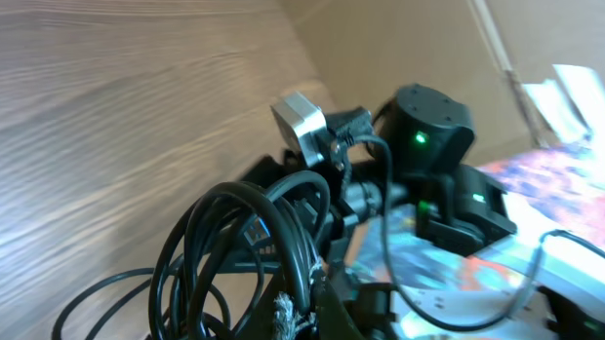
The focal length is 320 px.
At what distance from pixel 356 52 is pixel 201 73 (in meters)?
0.49

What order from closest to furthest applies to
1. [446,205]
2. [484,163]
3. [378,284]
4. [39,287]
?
1. [446,205]
2. [39,287]
3. [378,284]
4. [484,163]

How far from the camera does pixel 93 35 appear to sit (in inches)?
17.23

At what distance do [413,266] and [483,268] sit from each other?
8.92 inches

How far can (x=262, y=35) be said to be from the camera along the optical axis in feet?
2.57

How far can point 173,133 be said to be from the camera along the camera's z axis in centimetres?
48.6

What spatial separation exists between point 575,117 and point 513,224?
26.98 inches

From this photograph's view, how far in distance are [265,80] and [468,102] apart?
54.2 centimetres

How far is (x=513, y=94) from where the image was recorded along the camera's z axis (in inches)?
31.23

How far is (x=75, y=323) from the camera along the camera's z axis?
0.32 m

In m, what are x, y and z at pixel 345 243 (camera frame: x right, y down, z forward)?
(0.035, 0.059, 0.253)

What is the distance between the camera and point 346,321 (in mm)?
62

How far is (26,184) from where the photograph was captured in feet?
1.07

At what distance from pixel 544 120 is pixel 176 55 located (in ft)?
2.85

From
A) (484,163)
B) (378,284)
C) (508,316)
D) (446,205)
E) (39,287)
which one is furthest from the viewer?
(484,163)

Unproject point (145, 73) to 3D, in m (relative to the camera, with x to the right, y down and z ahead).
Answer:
(-0.238, -0.147, 0.484)

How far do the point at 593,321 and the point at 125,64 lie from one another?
669mm

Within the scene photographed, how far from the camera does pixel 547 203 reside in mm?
880

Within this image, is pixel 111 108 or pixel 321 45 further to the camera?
pixel 321 45

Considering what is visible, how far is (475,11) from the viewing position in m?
0.76

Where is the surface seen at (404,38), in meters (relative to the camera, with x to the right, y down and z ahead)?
(0.271, -0.350, 0.838)

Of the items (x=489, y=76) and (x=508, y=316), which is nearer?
(x=508, y=316)

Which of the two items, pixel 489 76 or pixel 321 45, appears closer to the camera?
pixel 489 76
